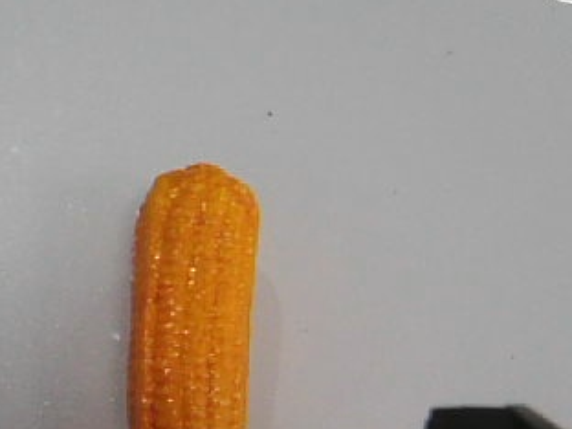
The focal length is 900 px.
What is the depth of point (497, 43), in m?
0.425
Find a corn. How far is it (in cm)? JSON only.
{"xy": [197, 233], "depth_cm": 31.4}
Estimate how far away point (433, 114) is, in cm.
40.1
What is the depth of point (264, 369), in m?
0.338
